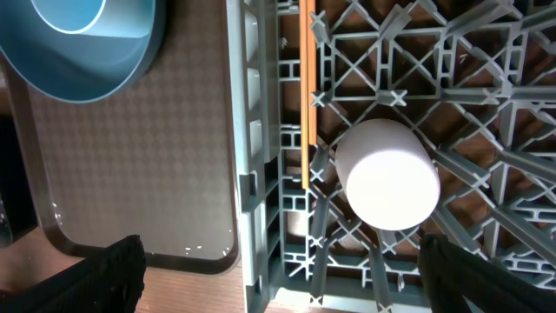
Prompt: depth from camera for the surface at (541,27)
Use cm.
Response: Roughly 21.2 cm from the viewpoint.

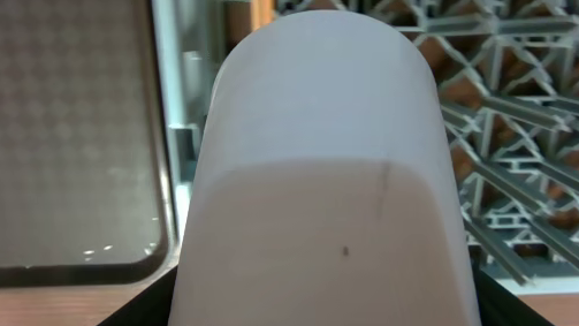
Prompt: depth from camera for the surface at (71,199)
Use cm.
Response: Roughly 31.4 cm from the viewpoint.

